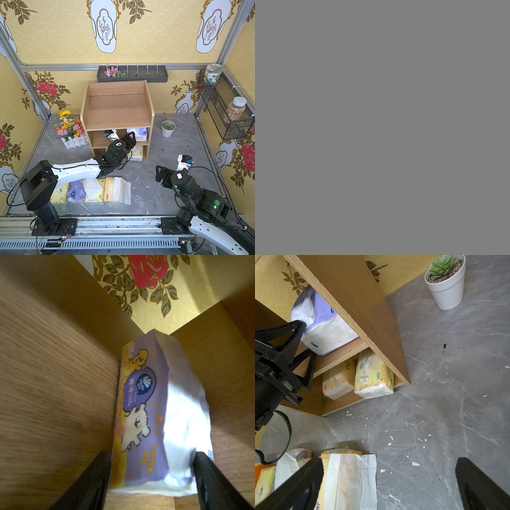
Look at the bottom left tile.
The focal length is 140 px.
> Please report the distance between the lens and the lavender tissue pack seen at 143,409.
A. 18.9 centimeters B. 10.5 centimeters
B.
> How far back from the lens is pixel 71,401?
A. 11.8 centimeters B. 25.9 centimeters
A.
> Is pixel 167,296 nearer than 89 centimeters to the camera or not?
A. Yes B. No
A.
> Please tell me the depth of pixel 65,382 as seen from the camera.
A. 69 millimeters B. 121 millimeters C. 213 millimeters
B.
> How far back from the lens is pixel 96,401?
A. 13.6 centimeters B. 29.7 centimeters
A.
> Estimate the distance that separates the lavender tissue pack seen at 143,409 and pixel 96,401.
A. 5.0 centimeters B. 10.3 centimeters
A.
